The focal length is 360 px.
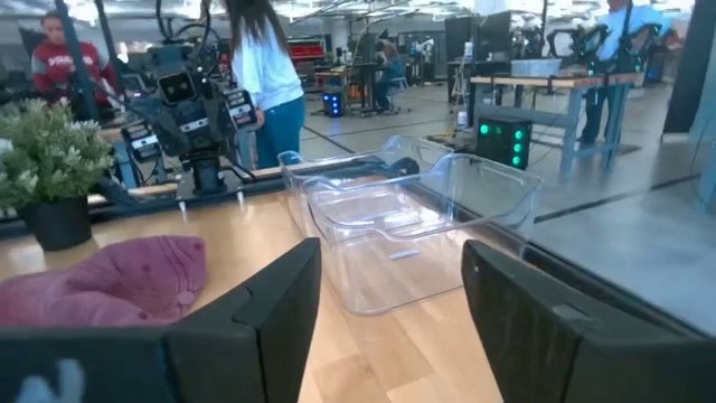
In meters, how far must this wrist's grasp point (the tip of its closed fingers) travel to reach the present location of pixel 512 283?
0.040

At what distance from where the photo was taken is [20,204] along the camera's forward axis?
0.490m

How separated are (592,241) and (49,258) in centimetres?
250.9

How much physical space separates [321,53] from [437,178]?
16.133 feet

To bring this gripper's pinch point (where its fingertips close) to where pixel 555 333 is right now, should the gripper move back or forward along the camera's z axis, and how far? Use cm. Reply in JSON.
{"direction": "back", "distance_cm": 4.7}

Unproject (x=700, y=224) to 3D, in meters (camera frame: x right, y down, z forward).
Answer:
(2.187, 0.152, 2.272)

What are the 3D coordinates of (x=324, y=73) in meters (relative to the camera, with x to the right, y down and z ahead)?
(-0.442, -1.789, 5.082)

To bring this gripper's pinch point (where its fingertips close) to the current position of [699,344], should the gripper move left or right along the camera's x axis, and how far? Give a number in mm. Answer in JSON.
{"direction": "right", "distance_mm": 27}

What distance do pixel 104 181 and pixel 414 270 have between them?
55.9 cm

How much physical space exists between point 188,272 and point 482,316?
0.404m

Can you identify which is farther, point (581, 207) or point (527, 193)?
point (581, 207)

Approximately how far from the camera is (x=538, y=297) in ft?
0.225

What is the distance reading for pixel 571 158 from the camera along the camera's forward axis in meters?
3.109

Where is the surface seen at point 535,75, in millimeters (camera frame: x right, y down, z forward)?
(1586, -1107, 3182)

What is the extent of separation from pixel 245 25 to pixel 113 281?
1.798 meters

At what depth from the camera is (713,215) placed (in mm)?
2372

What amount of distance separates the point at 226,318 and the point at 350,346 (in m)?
0.292

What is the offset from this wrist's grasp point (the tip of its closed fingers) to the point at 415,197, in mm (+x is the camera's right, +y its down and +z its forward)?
(86, -23, 479)

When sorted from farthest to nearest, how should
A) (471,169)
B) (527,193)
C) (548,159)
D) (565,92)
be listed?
(548,159)
(565,92)
(471,169)
(527,193)

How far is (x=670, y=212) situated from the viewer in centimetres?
244.7

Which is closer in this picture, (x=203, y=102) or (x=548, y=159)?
(x=203, y=102)

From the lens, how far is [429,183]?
0.569m

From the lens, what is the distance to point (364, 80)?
16.690ft

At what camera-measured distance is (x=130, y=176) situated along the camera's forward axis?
5.538 ft

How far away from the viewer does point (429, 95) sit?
5012 mm

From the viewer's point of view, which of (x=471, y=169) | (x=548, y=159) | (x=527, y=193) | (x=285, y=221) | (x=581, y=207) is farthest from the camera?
(x=548, y=159)

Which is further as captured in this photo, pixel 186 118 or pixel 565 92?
pixel 565 92
